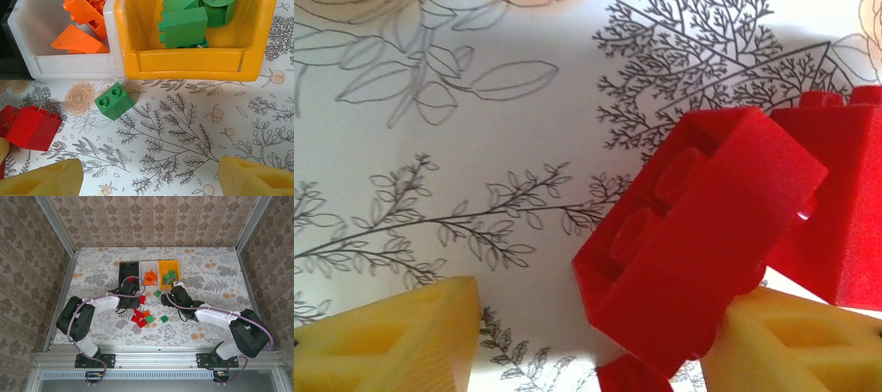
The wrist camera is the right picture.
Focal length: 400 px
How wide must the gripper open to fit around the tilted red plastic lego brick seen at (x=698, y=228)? Just about 4.7 cm.
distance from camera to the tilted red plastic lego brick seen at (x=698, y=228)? The camera is 6.8 cm from the tilted red plastic lego brick seen at (x=698, y=228).
